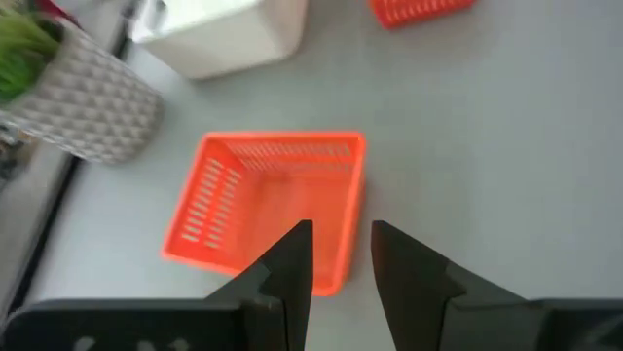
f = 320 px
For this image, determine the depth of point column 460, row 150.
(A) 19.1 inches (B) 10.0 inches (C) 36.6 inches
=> (B)
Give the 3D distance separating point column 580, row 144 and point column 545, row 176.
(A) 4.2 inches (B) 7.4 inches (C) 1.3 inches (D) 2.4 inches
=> (C)
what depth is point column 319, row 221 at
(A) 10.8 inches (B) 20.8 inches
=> (A)
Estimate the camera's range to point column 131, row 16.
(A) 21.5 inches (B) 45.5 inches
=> (A)
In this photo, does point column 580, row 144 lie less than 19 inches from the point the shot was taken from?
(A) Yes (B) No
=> (A)
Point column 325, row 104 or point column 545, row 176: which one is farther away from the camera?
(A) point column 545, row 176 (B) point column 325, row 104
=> (B)
